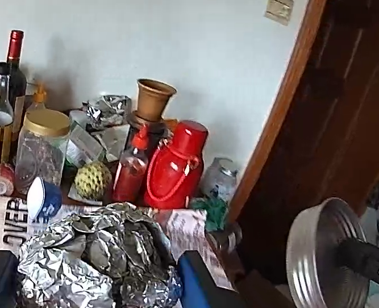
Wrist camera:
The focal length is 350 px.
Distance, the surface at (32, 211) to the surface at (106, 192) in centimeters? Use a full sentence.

The surface at (106, 192) lies at a distance from the surface at (32, 211) of about 16.4 cm.

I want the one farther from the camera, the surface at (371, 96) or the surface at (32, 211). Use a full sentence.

Of the two, the surface at (371, 96) and the surface at (32, 211), the farther is the surface at (371, 96).

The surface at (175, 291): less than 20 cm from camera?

Yes.

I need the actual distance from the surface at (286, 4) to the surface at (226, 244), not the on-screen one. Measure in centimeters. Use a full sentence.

The surface at (286, 4) and the surface at (226, 244) are 73.6 cm apart.

